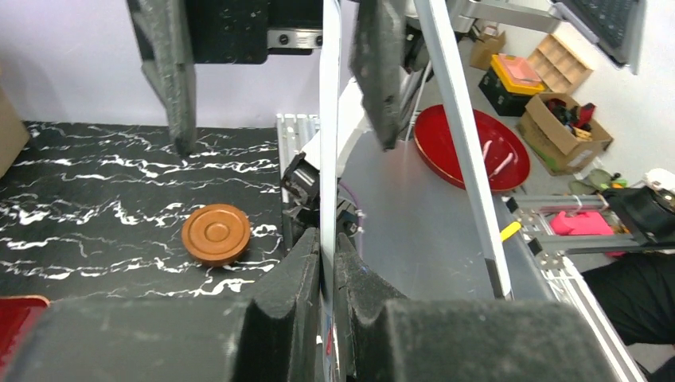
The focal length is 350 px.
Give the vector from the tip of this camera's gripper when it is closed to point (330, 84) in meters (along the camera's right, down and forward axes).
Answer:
(0.002, -0.050, -0.049)

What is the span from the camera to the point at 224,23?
165mm

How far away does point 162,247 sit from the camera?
574mm

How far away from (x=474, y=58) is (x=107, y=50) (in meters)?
2.886

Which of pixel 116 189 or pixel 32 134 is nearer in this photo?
pixel 116 189

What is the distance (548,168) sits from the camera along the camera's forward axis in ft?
7.041

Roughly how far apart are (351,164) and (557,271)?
1.568ft

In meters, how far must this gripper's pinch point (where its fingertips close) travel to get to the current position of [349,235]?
0.505

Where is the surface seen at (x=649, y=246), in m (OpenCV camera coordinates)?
(0.675, 0.110, 0.720)

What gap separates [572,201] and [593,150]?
1.647 metres

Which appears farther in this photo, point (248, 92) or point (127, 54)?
point (248, 92)

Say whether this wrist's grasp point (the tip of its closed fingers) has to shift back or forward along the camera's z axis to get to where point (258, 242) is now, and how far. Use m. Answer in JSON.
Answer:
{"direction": "forward", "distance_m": 0.462}

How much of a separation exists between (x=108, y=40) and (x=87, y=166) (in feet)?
0.778

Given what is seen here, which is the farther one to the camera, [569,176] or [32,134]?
[569,176]

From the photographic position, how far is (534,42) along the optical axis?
2615 millimetres

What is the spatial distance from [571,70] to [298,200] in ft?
8.620

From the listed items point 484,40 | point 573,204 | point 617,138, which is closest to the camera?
point 573,204

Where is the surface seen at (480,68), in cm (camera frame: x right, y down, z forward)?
(126.8, -107.5, 290.7)

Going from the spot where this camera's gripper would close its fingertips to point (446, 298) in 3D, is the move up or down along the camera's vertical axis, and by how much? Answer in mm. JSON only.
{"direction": "down", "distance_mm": 166}

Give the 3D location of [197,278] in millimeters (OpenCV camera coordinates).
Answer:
(-215, 136, 550)

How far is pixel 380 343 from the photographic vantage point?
3.6 cm

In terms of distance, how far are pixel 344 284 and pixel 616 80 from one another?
2.766 metres

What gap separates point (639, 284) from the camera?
2.730 ft

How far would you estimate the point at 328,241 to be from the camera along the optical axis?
12.3 centimetres

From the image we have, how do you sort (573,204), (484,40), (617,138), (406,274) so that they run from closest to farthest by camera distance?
(406,274)
(573,204)
(617,138)
(484,40)

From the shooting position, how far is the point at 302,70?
745mm

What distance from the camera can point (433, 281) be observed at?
624 millimetres
